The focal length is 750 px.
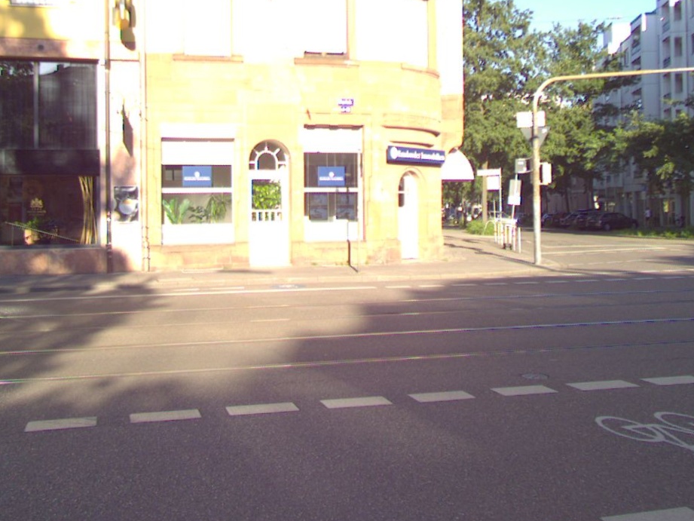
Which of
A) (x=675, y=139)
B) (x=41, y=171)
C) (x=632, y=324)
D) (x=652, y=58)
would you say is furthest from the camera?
(x=652, y=58)

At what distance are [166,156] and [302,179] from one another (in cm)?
341

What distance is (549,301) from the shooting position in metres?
12.4

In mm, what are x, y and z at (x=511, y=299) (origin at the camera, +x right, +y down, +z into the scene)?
(2721, 613, 12938)

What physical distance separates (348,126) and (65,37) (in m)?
7.15

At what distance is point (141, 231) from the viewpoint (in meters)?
17.5

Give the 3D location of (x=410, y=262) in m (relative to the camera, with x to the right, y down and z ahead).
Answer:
(1.66, 0.02, 20.33)

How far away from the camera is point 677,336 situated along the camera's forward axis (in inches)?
351

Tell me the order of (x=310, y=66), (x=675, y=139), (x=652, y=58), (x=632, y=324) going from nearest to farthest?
(x=632, y=324)
(x=310, y=66)
(x=675, y=139)
(x=652, y=58)

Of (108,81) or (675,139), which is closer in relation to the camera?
(108,81)

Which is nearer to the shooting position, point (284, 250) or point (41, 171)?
point (41, 171)

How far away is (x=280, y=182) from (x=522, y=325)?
10273 millimetres

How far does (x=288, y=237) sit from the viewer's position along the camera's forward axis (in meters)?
18.9

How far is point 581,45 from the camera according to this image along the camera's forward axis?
218ft

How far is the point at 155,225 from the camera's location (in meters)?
17.6

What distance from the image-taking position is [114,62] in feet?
55.8

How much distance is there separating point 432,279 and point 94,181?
8.12m

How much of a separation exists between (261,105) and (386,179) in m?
3.74

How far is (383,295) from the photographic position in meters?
13.6

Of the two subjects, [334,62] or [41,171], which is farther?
[334,62]

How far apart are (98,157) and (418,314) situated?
962 centimetres

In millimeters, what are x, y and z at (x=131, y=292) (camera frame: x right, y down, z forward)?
(-4294, 610, 14744)

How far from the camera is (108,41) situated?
16.8 meters
